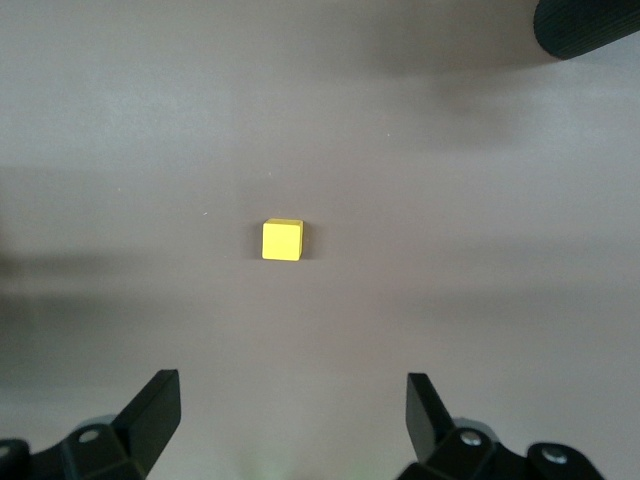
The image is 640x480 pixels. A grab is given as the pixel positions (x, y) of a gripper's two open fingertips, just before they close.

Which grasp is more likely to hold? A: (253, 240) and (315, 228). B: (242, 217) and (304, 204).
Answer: A

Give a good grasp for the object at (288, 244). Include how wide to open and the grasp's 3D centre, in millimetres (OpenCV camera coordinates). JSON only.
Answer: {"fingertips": [[259, 237], [308, 238]], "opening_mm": 69, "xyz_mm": [-54, -5, 543]}

